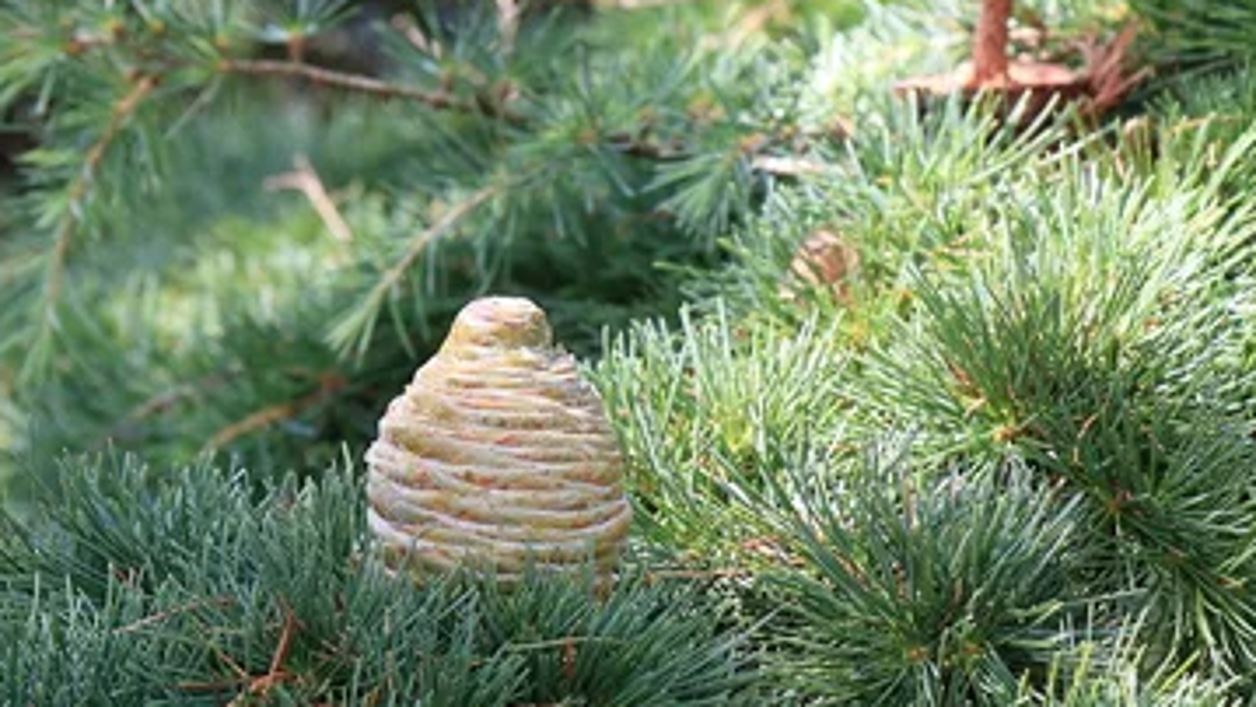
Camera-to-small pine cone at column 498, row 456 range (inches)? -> ~22.1 inches.
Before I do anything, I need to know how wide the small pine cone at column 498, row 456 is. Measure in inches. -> ~2.3 inches.
